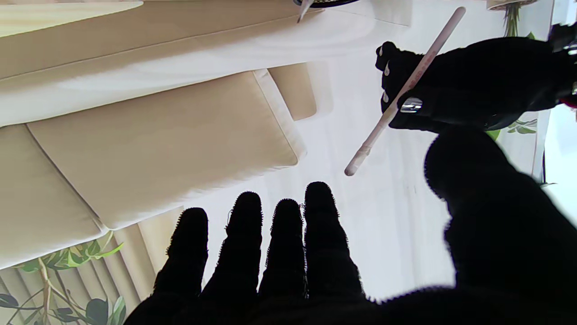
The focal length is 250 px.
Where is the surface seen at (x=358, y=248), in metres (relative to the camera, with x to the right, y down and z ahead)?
(0.205, 0.227, 0.646)

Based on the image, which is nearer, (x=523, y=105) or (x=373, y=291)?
(x=523, y=105)

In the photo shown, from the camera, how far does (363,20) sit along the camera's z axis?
1.952 ft

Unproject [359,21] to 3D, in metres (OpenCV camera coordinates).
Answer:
(0.192, -0.338, 0.592)

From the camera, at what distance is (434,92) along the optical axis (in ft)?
0.663

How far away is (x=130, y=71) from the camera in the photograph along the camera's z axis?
1.381 feet

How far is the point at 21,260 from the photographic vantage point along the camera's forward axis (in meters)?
0.394

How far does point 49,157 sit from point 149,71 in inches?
8.50

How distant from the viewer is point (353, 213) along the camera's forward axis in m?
0.627

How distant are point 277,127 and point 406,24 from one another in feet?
1.484

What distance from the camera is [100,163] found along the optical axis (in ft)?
1.401

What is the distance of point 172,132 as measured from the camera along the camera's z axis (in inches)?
18.34

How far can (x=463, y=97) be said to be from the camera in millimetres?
203

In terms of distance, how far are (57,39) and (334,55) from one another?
20.49 inches

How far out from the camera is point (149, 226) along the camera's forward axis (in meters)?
0.471

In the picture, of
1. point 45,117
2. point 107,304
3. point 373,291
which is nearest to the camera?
point 45,117

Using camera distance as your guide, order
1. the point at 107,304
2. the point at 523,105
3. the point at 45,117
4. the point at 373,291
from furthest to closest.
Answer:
the point at 373,291 → the point at 107,304 → the point at 45,117 → the point at 523,105

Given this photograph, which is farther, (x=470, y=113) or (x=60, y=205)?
(x=60, y=205)

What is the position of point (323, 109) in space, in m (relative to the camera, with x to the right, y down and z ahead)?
(0.100, -0.118, 0.566)

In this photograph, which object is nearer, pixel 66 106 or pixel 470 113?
pixel 470 113

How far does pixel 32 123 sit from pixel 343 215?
63.5cm

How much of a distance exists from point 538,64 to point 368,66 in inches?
17.40

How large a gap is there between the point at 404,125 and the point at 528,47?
11.0 centimetres
